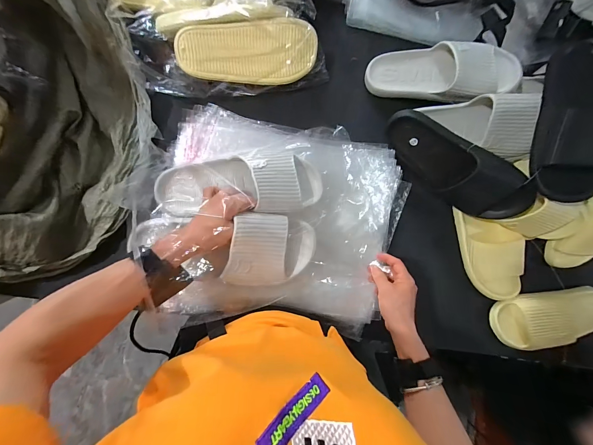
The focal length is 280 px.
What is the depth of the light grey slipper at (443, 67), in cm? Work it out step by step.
Edge pixels: (365, 71), (522, 71)
Real size parallel to the image plane ~ 31.2 cm
Size in the image = 522 - 365 = 157 px
Depth = focal length * real size / size in the image = 280 * 31.2 / 157 = 55.6 cm
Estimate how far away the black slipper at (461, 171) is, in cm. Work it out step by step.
Edge pixels: (386, 131), (527, 209)
Real size parallel to the image plane ~ 30.0 cm
Size in the image = sqrt((527 - 386)**2 + (209 - 131)**2) = 161 px
Depth = focal length * real size / size in the image = 280 * 30.0 / 161 = 52.2 cm
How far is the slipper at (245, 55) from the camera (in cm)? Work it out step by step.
Edge pixels: (173, 52), (317, 52)
Real size parallel to the image plane ~ 27.4 cm
Size in the image = 317 - 173 = 144 px
Depth = focal length * real size / size in the image = 280 * 27.4 / 144 = 53.3 cm
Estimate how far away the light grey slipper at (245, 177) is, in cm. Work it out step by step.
Edge pixels: (154, 187), (321, 182)
Real size parallel to the image plane ~ 26.5 cm
Size in the image = sqrt((321 - 154)**2 + (187 - 182)**2) = 167 px
Depth = focal length * real size / size in the image = 280 * 26.5 / 167 = 44.4 cm
